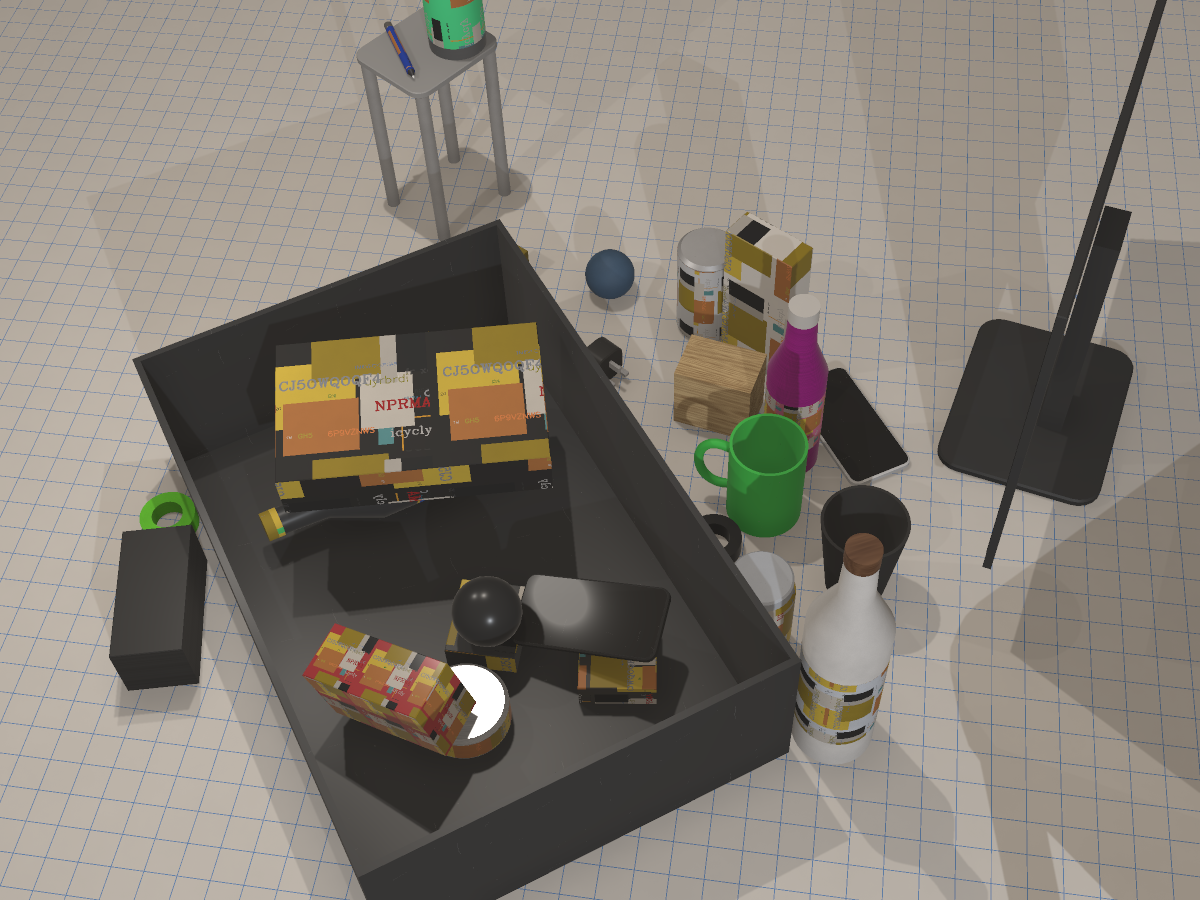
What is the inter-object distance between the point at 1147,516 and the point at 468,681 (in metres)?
0.71

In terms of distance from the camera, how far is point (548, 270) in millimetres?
1813

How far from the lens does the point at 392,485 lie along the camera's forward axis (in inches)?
57.99

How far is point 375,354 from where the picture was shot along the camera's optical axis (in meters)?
1.52

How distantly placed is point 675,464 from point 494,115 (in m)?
0.47

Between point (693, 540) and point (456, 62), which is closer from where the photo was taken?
point (693, 540)

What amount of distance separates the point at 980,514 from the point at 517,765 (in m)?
0.54

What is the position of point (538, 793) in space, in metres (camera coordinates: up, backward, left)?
(-0.275, -1.240, 0.049)

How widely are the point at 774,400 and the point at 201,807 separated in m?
0.67

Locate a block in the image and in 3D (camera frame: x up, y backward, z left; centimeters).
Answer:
(718,385), at (6.7, -159.7, -12.2)

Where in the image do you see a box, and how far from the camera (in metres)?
(410,417), 1.483 metres

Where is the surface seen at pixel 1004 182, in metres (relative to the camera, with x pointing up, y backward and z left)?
(0.324, -1.876, -0.490)

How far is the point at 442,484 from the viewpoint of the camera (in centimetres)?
148.1

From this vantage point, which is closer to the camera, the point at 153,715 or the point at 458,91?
the point at 153,715

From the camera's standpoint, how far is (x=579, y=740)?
4.735ft

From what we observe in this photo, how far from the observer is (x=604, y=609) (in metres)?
1.45

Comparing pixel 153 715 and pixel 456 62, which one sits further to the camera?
pixel 456 62

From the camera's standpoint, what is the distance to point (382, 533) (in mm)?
1592

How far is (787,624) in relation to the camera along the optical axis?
1438 millimetres
